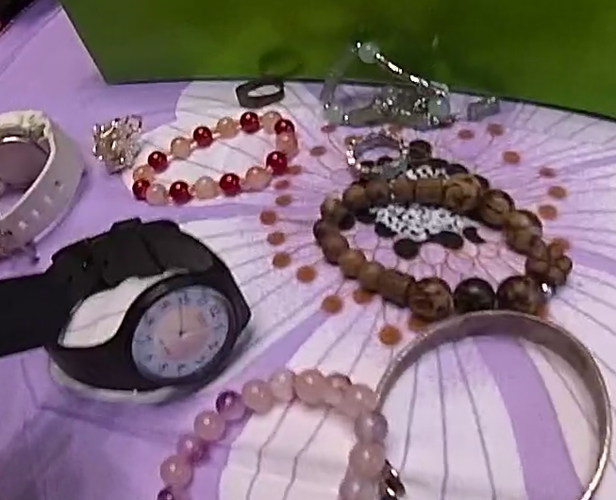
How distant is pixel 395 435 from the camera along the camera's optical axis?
0.135 m

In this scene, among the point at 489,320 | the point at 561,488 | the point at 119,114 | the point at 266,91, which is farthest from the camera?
the point at 119,114

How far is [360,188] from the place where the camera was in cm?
18.6

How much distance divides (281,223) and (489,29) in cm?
10.3

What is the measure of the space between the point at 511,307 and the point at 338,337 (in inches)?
1.91

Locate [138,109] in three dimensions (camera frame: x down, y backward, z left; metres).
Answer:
(-0.071, -0.272, 0.081)

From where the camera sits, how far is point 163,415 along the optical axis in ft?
0.503

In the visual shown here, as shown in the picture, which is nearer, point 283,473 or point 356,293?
point 283,473

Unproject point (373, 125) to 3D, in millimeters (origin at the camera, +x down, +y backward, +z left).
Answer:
(-48, -219, -25)

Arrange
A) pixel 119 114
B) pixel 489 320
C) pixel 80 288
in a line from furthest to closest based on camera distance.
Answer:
pixel 119 114 → pixel 80 288 → pixel 489 320

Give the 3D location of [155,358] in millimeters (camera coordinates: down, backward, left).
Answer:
(28, -146, 40)

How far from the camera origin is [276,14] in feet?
0.742

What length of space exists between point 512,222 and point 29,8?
1.587 feet

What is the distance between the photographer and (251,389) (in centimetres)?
14.9

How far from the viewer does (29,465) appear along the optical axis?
152 mm

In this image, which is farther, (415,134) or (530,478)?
(415,134)

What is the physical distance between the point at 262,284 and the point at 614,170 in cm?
12.4

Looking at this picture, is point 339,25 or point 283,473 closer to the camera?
point 283,473

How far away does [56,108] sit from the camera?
303 mm

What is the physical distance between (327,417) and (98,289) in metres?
0.099

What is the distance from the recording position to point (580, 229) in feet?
0.541

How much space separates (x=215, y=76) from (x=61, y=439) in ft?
0.596

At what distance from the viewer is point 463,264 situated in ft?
0.541
